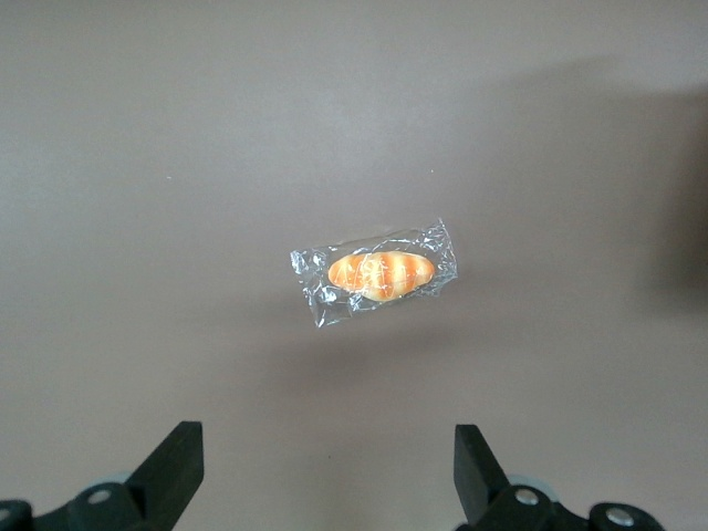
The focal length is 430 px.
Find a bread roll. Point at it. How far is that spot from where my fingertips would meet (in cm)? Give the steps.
Where the fingertips would meet: at (325, 408), depth ≈ 16.3 cm
Bread roll: at (378, 273), depth ≈ 53.1 cm
Forward = object depth − fingertip depth = 53.1 − 16.3 = 36.8 cm
Right of the fingertips ≈ 3.9 cm
Down from the fingertips ≈ -4.9 cm
Distance = √(forward² + right² + down²) = √(36.8² + 3.9² + (-4.9)²) = 37.3 cm
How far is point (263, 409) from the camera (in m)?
0.583
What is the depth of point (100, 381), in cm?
57.7
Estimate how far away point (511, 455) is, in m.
0.598
